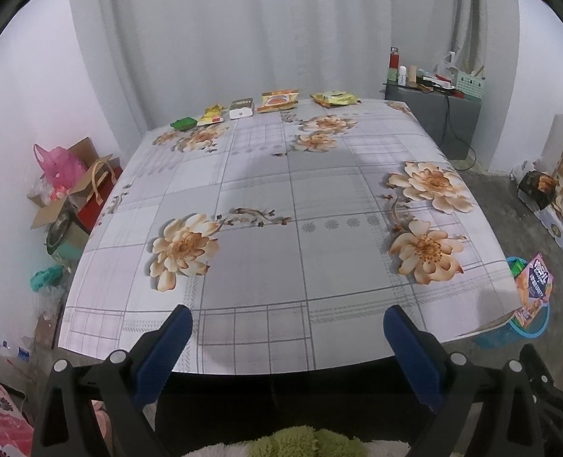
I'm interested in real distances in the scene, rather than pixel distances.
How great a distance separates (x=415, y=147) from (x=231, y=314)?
1.250 ft

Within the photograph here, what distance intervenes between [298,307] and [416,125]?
17.98 inches

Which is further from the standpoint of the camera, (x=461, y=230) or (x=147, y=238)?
(x=147, y=238)

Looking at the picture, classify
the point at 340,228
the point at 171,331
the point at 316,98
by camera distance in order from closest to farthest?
the point at 171,331 → the point at 340,228 → the point at 316,98

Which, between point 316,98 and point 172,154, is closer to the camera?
point 172,154

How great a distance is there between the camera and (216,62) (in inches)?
35.00

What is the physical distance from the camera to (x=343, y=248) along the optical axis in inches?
9.18

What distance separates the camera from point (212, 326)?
19.3 centimetres

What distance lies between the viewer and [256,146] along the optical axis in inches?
15.66

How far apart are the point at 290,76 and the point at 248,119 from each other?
26.87 inches

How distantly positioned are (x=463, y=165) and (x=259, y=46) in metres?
1.255

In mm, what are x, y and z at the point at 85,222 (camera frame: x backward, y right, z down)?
(-830, -920, -46)

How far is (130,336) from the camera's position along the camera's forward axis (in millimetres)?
190

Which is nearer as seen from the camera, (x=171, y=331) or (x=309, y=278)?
(x=171, y=331)

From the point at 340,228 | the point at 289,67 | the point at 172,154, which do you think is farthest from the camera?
the point at 289,67

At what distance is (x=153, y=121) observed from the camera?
1.060 m

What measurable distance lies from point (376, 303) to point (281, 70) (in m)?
1.118

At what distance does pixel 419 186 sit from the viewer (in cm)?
28.1

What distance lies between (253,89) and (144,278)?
42.00 inches

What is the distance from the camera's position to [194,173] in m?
0.369

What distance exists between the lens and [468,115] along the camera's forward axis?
0.861 meters

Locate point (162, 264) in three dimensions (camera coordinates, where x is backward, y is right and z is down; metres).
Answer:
(-0.248, -0.138, 0.040)

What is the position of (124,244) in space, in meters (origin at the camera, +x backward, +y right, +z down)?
(-0.280, -0.222, 0.018)
